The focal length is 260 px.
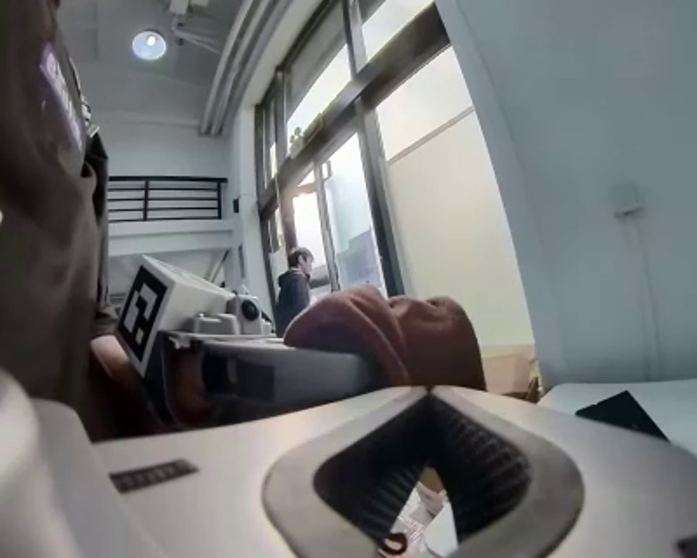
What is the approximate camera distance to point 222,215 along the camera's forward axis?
460.3cm

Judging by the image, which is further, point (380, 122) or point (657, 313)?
point (380, 122)

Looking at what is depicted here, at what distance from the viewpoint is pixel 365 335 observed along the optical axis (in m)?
0.136

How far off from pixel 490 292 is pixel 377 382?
1207 millimetres

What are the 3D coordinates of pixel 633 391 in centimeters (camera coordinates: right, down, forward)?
(66.4, 30.5, 37.8)

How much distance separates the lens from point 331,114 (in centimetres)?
193.1

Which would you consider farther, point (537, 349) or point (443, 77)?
point (443, 77)

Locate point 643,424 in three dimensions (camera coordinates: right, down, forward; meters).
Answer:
(0.451, 0.260, 0.226)

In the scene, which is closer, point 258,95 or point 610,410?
point 610,410

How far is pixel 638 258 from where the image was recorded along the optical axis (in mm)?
419

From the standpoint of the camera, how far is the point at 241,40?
2.868 metres

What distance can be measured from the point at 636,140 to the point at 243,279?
13.880ft

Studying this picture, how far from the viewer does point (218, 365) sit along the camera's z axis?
147 millimetres

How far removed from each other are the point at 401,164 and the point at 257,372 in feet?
5.380

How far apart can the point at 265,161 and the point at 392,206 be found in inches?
112.53

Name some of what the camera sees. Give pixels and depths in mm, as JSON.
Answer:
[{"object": "phone", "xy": [622, 414], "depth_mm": 267}]

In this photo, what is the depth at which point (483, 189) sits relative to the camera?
3.615ft

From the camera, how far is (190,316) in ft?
0.568
